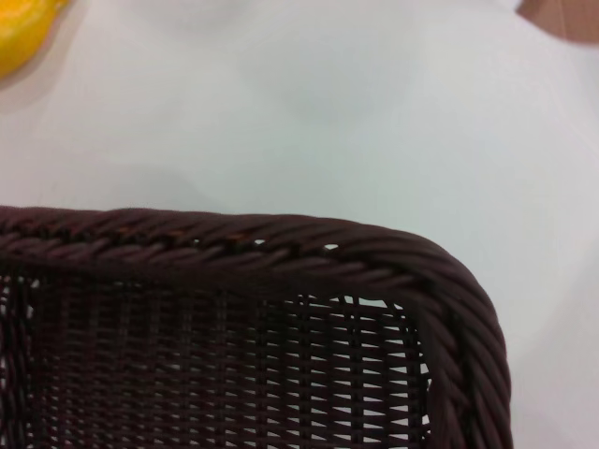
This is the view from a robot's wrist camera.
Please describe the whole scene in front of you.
A dark brown woven basket with a thick, braided rim sits on a plain white surface, and the part of its inside that I can see looks empty. A shiny yellow object is partly visible in the top left corner, and a bit of something brown shows in the top right corner.

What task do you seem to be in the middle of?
Possibly putting items into a basket

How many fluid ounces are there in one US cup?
8 fluid ounces

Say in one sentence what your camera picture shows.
The picture shows part of a dark woven basket on a white surface, with a yellow object partly in view at the top left.

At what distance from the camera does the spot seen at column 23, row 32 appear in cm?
28.9 centimeters

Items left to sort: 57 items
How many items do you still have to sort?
I still have 57 items left to sort.

